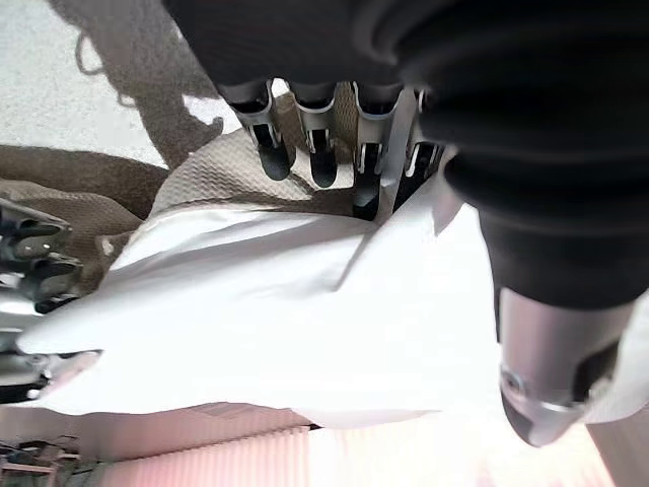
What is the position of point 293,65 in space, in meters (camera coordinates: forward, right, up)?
(0.068, -0.008, 0.042)

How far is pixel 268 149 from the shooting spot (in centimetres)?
14.1

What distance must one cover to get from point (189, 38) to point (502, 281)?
0.280 ft

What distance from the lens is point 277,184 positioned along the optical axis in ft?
0.56

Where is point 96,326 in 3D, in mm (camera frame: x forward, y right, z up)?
(150, -110, -30)

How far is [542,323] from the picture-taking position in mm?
67

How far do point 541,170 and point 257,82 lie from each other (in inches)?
3.61

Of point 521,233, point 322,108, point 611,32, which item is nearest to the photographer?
point 611,32

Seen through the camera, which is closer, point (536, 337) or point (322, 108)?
point (536, 337)

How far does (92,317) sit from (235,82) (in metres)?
0.13

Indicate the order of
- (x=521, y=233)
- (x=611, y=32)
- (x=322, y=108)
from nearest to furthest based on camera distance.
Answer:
(x=611, y=32) → (x=521, y=233) → (x=322, y=108)

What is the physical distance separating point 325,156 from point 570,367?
0.395 feet

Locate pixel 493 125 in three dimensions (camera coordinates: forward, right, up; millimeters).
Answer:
(49, 25, 21)

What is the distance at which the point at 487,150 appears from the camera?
5.2cm

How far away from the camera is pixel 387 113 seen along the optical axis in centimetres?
12.5

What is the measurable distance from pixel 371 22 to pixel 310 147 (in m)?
0.10

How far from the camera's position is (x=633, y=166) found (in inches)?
1.77

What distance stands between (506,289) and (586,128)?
3.6cm

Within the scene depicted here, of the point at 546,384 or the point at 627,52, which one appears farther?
the point at 546,384

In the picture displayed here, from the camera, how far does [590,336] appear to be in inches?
2.51

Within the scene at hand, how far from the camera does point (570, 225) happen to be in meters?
0.05

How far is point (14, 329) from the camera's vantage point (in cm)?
16.9

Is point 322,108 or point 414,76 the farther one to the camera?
point 322,108
